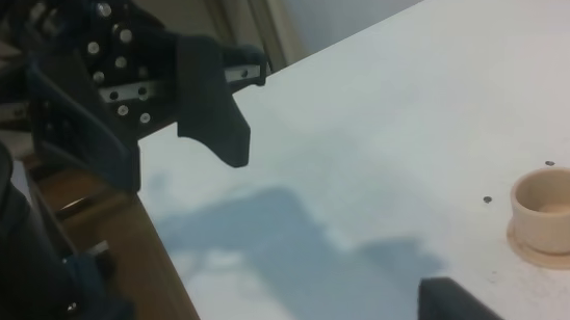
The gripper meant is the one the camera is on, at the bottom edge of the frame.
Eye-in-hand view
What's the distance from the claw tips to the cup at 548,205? 0.406 m.
